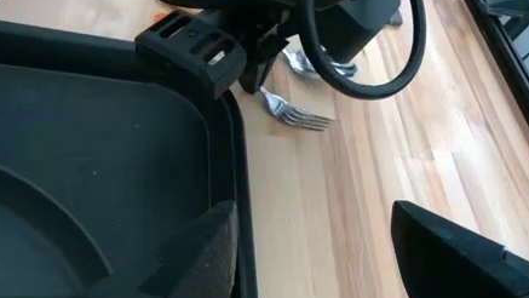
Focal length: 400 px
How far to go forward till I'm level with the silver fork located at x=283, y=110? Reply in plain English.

About 222 millimeters along the axis.

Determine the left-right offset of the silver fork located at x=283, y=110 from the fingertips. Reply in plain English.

Just about 10 millimeters to the left.

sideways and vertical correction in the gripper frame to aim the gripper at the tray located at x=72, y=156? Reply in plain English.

Move 143 millimeters to the left and 37 millimeters down.

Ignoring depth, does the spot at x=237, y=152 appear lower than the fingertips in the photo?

No.

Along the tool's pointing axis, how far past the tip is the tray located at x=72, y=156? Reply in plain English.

The tray is 132 millimeters ahead.

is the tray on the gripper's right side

no

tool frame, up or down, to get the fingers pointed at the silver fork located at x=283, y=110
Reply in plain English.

You'd move down.

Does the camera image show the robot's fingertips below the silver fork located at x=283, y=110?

Yes.

